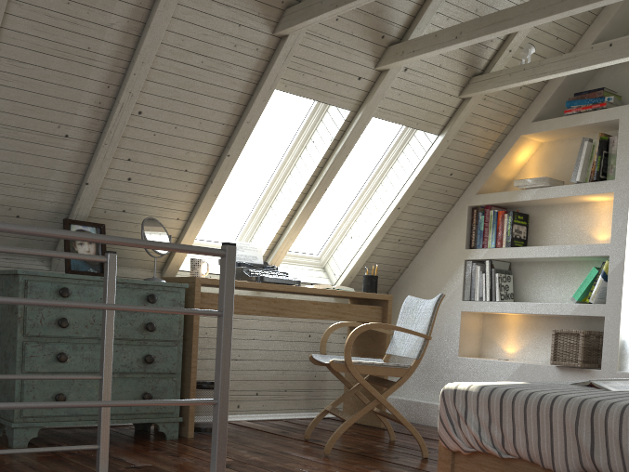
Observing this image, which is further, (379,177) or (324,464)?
(379,177)

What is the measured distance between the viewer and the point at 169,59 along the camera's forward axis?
3.73m

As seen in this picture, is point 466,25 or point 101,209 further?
point 101,209

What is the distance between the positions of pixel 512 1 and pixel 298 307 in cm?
190

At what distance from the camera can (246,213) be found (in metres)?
4.92

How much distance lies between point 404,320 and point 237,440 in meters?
1.06

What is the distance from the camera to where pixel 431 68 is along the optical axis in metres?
4.33

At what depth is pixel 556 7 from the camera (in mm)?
3323

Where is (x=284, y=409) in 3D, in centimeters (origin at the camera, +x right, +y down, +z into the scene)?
(-19, 108, 504)

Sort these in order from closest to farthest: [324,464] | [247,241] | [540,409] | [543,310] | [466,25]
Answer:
[540,409] → [324,464] → [466,25] → [543,310] → [247,241]

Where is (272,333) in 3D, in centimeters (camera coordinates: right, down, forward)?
(-26, 59, 502)

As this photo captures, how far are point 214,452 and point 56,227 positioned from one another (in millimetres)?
2171

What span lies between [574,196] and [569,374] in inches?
38.7

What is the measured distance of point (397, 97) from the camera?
4.37 meters

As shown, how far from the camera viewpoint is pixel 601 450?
206 cm

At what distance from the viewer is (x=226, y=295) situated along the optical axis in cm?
232

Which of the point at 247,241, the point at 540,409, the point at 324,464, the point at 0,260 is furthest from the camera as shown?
the point at 247,241

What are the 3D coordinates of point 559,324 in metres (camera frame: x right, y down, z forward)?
(1.43, 0.51, 4.67)

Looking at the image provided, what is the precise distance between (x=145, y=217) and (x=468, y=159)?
192 cm

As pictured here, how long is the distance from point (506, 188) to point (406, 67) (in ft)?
4.14

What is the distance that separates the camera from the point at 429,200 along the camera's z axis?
5.07 meters

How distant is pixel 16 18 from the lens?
132 inches

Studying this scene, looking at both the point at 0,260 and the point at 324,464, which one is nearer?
the point at 324,464
